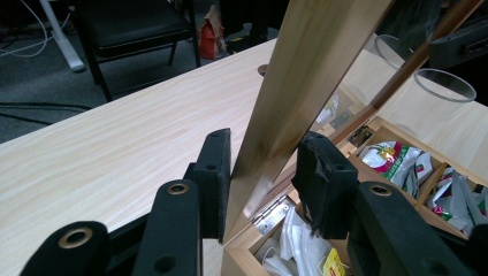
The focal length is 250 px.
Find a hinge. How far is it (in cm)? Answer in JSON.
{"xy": [268, 217], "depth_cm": 19.0}
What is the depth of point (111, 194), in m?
0.269
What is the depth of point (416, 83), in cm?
30.7
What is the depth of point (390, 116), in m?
0.398
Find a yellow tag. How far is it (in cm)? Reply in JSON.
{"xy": [336, 263], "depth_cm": 18.5}
